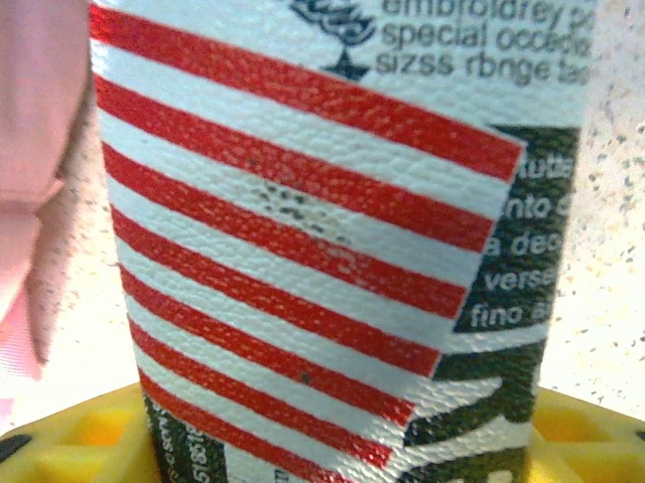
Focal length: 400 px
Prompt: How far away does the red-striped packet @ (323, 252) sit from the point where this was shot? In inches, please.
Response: Estimated at 1.9in.

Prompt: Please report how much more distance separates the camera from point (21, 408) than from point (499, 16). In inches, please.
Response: By about 5.3in.

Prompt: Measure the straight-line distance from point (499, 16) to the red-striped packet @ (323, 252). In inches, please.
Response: Close to 1.3in.

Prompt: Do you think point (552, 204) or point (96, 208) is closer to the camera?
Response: point (552, 204)

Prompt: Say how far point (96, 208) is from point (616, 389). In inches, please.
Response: 7.9in or so.

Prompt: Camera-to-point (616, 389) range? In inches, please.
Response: 5.2in.

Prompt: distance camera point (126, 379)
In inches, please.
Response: The depth is 6.5in.

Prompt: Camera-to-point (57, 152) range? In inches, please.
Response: Maybe 6.1in.

